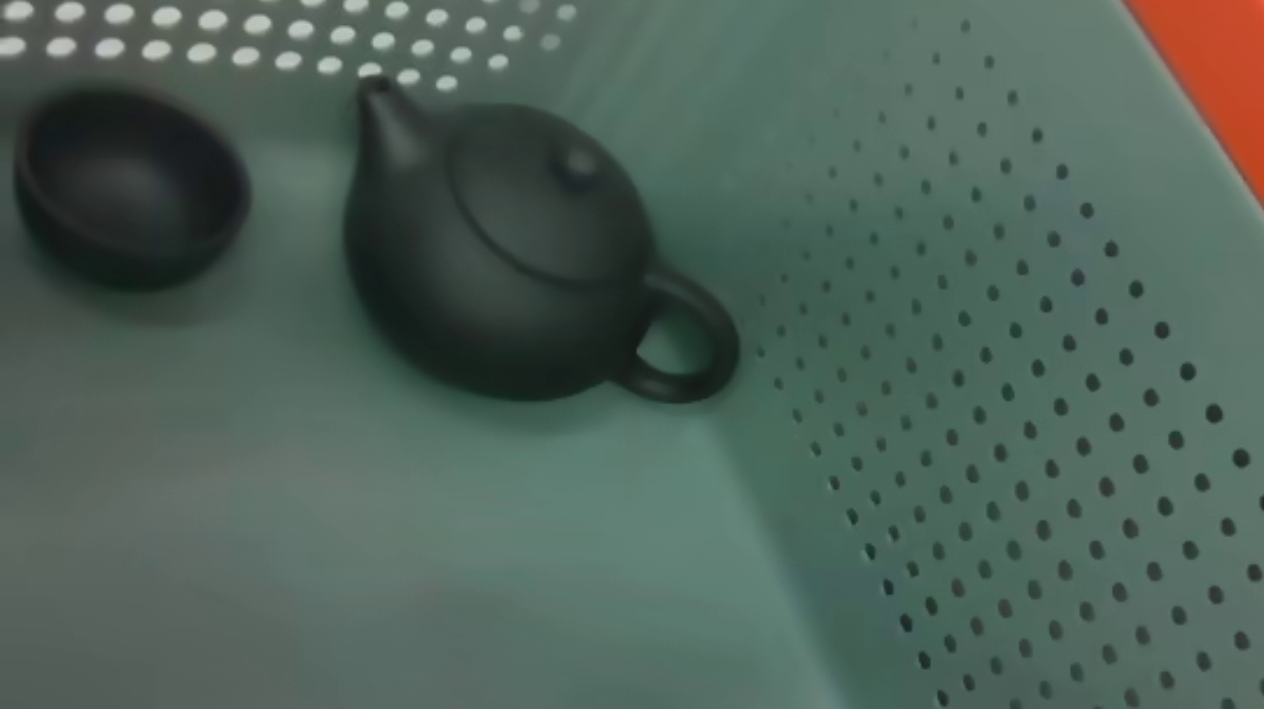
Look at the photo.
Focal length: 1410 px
The small dark bowl at (129, 190) — depth? Reply in plain English.
The camera's distance to the small dark bowl at (129, 190) comes out to 0.32 metres.
Tell me how far into the scene the dark teapot at (504, 260) sits, measured from the camera. Reply in plain English.
The photo places the dark teapot at (504, 260) at a depth of 0.33 metres.
For my lab report, what is the width of the dark teapot at (504, 260)? Reply in plain English.
For the dark teapot at (504, 260), the width is 0.09 metres.
